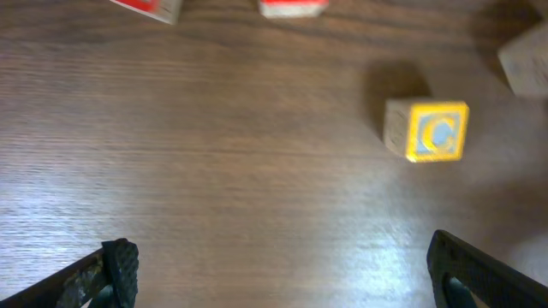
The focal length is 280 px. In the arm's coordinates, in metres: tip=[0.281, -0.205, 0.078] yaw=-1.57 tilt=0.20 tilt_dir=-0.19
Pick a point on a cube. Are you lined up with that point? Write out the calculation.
Cube: at (524, 54)
Where the gripper would land: (268, 171)
Gap right in the picture ≈ 0.137 m
Gap up in the picture ≈ 0.073 m
Picture right, in the arm's axes = (cos(yaw), sin(yaw)) = (cos(-1.57), sin(-1.57)) = (0.001, -1.000)
Picture up, in the arm's axes = (-sin(yaw), cos(yaw)) = (1.000, 0.001)
Move = gap right × picture right + gap up × picture up = 0.137 × (0.001, -1.000) + 0.073 × (1.000, 0.001) = (0.073, -0.137) m
New position = tip + move = (0.281, -0.205) + (0.073, -0.137) = (0.354, -0.342) m
Length of the move = √(0.073² + (-0.137)²) = 0.155 m
Lined up (within 0.02 m)? 0.155 ≥ 0.02, so no
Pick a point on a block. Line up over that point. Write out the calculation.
Block: at (425, 121)
Where the gripper would land: (268, 171)
Gap right in the picture ≈ 0.081 m
Gap up in the picture ≈ 0.038 m
Picture right, in the arm's axes = (cos(yaw), sin(yaw)) = (cos(-1.57), sin(-1.57)) = (0.001, -1.000)
Picture up, in the arm's axes = (-sin(yaw), cos(yaw)) = (1.000, 0.001)
Move = gap right × picture right + gap up × picture up = 0.081 × (0.001, -1.000) + 0.038 × (1.000, 0.001) = (0.038, -0.081) m
New position = tip + move = (0.281, -0.205) + (0.038, -0.081) = (0.319, -0.286) m
Length of the move = √(0.038² + (-0.081)²) = 0.089 m
Lined up before the move (within 0.02 m)? 0.089 ≥ 0.02, so no
